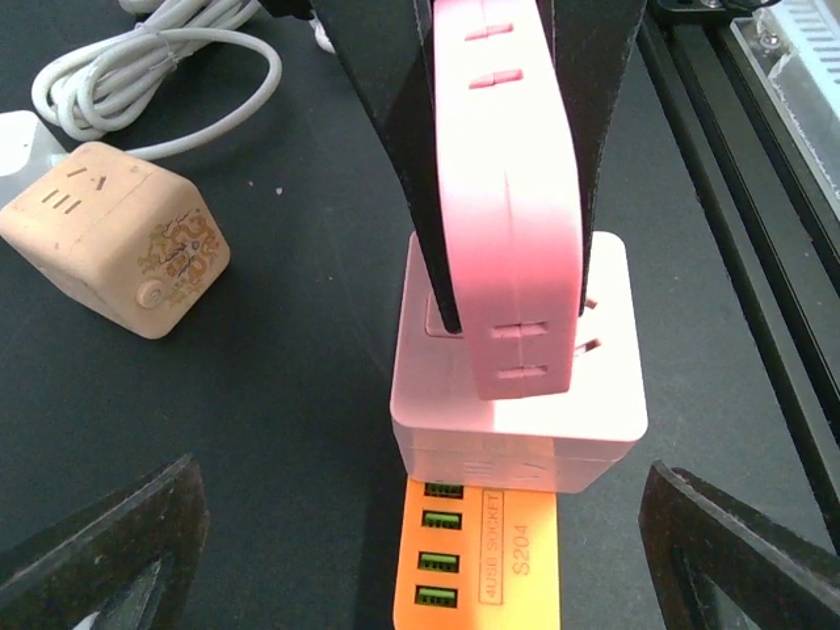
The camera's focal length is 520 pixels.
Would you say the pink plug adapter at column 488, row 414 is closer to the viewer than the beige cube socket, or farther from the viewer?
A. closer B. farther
A
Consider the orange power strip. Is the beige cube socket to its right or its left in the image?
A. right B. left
B
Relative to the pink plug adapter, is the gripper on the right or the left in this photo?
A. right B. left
B
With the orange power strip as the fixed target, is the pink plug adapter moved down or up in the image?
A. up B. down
B
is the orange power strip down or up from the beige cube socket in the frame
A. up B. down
B
